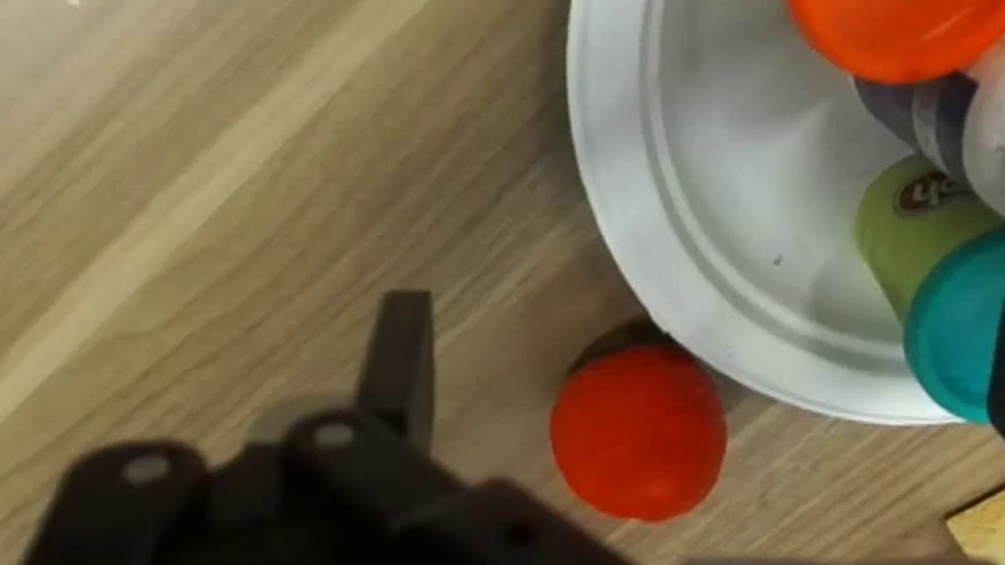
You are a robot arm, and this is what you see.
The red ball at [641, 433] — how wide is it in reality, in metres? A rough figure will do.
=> 0.05 m.
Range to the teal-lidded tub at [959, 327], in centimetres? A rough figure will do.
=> 23 cm.
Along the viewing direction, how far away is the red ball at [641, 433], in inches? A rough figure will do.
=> 10 in.
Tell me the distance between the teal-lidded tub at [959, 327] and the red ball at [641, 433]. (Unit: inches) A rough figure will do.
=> 3 in.
